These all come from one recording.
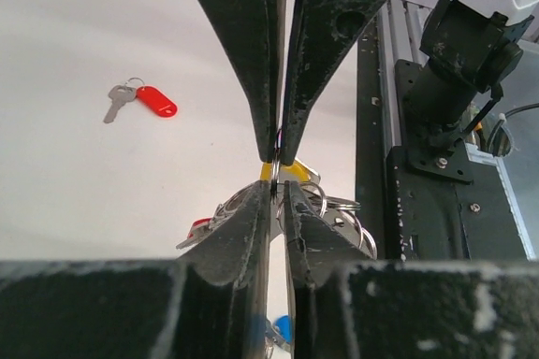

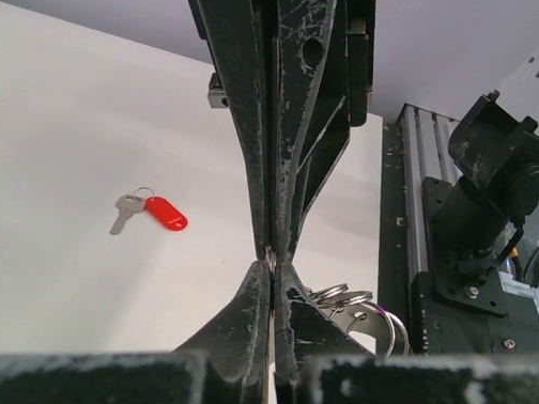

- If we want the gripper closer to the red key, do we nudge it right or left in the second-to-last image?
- Left
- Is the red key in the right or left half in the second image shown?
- Left
